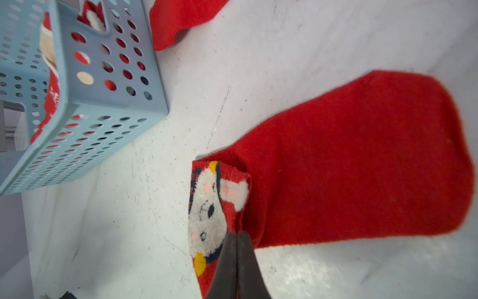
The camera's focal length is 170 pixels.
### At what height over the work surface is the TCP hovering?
The fingertips are 1.4 in off the work surface.

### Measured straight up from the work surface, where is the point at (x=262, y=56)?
The point at (x=262, y=56) is 0.0 in above the work surface.

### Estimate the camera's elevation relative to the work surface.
The camera is 4.7 in above the work surface.

